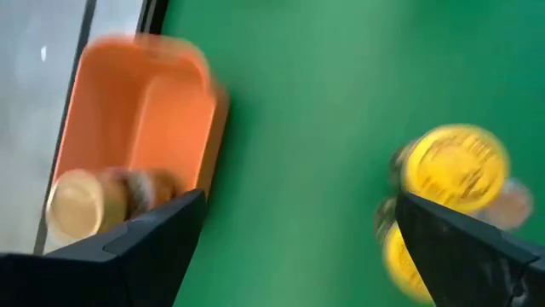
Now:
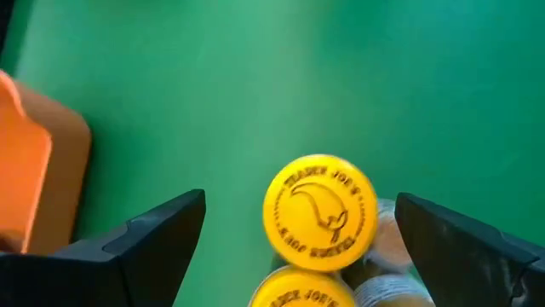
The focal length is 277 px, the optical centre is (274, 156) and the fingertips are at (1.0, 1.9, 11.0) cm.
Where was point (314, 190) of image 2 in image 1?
[457, 150]
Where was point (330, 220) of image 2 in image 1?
[470, 172]
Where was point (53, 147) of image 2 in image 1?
[216, 110]
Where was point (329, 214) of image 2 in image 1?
[470, 167]
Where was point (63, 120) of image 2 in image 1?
[220, 90]
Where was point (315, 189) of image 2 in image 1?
[458, 149]
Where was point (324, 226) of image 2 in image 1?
[465, 175]
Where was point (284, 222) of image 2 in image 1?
[430, 171]
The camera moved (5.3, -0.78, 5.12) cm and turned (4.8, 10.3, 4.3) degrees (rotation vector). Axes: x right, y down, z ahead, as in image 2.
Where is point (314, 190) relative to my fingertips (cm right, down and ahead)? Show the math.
Same point in image 1: (457, 150)
Lens distortion: small
Without the rotation = (457, 150) rotated by (-4.8, -10.3, -4.3) degrees = (392, 162)
Disparity in x = 392 - 314 = 78 px
Pixels from centre = 392 - 274 = 118 px
Depth = (focal length × move right - pixels from centre × move ahead) / disparity = (277 × 5.3 - 118 × 5.12) / 78 = (1468.1 - 604.16) / 78 = 863.94 / 78 = 11.1 cm
Right of the camera = (x - centre x) × depth / focal length = (314 - 274) × 11.1 / 277 = 1.6 cm
Down from the camera = (y - centre y) × depth / focal length = (190 - 156) × 11.1 / 277 = 1.4 cm
From the fingertips = (right, down, depth) - fingertips = (1.6, 1.4, 11.1) - (1.0, 1.9, 11.0) = (0.6, -0.5, 0.1) cm
Is that point where the fingertips would close? yes
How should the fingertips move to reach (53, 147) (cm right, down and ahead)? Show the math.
Same point in image 1: (216, 110)
Lens distortion: small
Without the rotation = (216, 110) rotated by (-4.8, -10.3, -4.3) degrees = (160, 138)
Disparity in x = 160 - 53 = 107 px
Pixels from centre = 160 - 274 = -114 px
Depth = (focal length × move right - pixels from centre × move ahead) / disparity = (277 × 5.3 - (-114) × 5.12) / 107 = (1468.1 - (-583.68)) / 107 = 2051.78 / 107 = 19.2 cm
Right of the camera ≈ -15.6 cm
Down from the camera ≈ -0.6 cm
From the fingertips = (right, down, depth) - fingertips = (-15.6, -0.6, 19.2) - (1.0, 1.9, 11.0) = (-16.6, -2.5, 8.2) cm
Is that point where the fingertips would close? no
